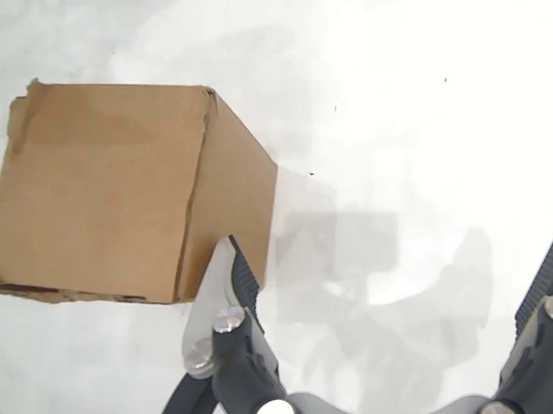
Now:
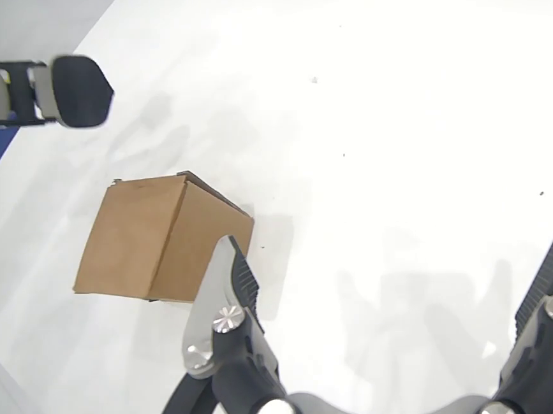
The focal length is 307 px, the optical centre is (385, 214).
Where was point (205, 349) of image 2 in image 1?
on the gripper
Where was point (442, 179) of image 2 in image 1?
out of view
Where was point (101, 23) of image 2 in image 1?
out of view
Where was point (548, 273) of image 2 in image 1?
on the gripper
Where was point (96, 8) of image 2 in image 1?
out of view
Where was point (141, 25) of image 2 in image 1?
out of view
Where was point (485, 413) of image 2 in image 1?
on the gripper
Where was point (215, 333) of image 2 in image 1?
on the gripper
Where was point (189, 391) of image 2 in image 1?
on the gripper
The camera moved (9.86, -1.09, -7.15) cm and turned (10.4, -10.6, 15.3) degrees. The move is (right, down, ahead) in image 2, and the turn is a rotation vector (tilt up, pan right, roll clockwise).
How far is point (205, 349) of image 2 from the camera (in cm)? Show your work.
Match in image 1: it moves with the camera, so can't triangulate
Estimated depth ~ 7.5 cm
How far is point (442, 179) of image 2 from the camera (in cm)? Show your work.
Match in image 1: out of view, so can't triangulate
Estimated depth ~ 25.9 cm
